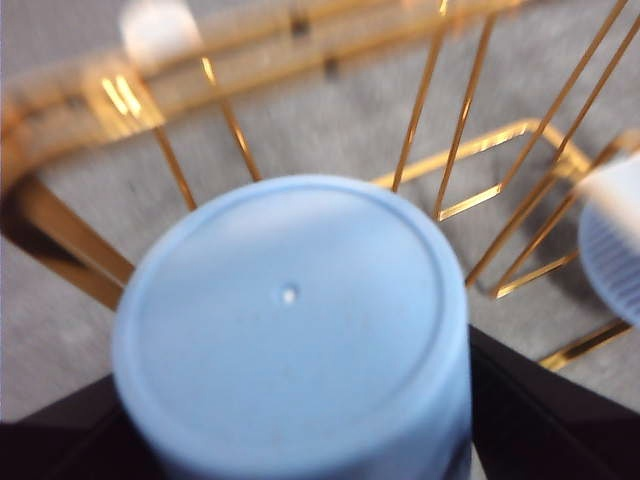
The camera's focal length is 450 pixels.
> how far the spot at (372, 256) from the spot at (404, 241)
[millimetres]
7 millimetres
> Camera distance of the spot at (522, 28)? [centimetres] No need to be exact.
34 centimetres
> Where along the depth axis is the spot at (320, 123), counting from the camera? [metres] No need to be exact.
0.31 metres
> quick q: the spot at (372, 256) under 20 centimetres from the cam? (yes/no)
Yes
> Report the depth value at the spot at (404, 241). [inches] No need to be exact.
3 inches
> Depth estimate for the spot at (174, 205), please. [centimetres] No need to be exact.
28 centimetres
